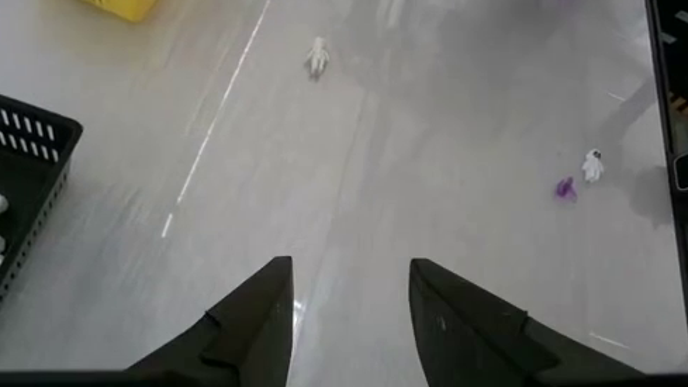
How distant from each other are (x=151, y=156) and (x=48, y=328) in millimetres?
132

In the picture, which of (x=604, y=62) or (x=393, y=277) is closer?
(x=393, y=277)

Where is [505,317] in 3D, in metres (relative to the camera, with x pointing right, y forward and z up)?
(0.026, 0.076, -0.020)

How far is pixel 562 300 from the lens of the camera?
40.2cm

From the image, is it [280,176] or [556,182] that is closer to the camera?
[280,176]

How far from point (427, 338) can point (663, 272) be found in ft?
1.526

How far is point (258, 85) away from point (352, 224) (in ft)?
0.462

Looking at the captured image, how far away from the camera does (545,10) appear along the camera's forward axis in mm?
549

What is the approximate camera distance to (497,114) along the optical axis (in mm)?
459

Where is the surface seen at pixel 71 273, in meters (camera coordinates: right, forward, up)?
(-0.175, 0.279, -0.052)

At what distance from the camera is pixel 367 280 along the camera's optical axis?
0.347 metres

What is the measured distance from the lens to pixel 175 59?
36.2 centimetres

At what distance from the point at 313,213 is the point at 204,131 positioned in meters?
0.105

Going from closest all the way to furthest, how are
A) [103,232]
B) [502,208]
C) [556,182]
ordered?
[103,232] < [502,208] < [556,182]

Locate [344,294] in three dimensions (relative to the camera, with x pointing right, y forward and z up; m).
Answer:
(-0.001, 0.337, -0.075)

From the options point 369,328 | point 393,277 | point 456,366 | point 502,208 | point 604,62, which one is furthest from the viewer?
point 604,62

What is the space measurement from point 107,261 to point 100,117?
109 millimetres

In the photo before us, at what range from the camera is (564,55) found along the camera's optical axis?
1.737 feet

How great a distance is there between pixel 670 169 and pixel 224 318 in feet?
1.889

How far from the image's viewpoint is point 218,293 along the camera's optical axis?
0.306m

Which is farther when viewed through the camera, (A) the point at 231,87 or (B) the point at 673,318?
(B) the point at 673,318

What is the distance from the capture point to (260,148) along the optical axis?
35.8 centimetres

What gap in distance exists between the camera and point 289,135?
14.61 inches
